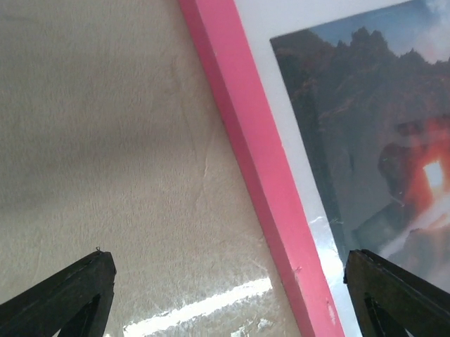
Need the vertical delta between the gripper's pointing axis and the pink rail near (x=260, y=168) in tool coordinates.
Answer:
Looks like 0.5 cm up.
how far ahead of the gripper tips is the pink rail near (x=260, y=168) along its axis
Answer:
Estimated 7.0 cm.
is the pink rail near (x=260, y=168) more right than the gripper fingers
Answer:
yes
